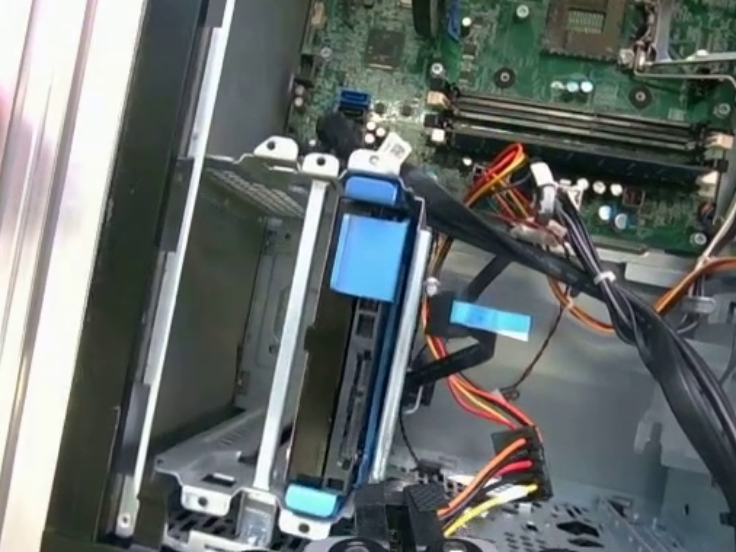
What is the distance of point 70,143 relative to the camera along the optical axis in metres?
0.381

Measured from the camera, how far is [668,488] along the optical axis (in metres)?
0.307

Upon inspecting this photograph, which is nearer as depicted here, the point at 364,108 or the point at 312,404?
the point at 312,404

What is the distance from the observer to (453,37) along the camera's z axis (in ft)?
1.067

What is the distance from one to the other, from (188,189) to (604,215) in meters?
0.224

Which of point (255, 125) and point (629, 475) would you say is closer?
point (255, 125)

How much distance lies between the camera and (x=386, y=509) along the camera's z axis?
0.484 ft

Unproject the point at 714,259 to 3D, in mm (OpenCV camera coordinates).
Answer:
(176, -8, 294)

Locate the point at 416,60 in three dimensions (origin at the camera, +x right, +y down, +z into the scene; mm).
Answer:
(28, -125, 337)

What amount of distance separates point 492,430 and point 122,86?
32.1cm

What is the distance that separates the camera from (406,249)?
19.9 cm

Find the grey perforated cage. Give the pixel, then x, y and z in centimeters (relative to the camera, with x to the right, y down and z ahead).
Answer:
[237,299], at (-7.3, 1.4, 32.3)

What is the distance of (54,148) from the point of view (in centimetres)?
38.2

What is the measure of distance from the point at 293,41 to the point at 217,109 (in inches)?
5.92

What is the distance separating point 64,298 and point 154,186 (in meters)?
0.236

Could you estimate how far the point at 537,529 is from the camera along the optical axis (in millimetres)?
274

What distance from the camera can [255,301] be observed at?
0.353m

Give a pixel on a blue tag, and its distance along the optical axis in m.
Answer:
(492, 317), 0.177 m

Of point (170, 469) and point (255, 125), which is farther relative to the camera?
point (255, 125)
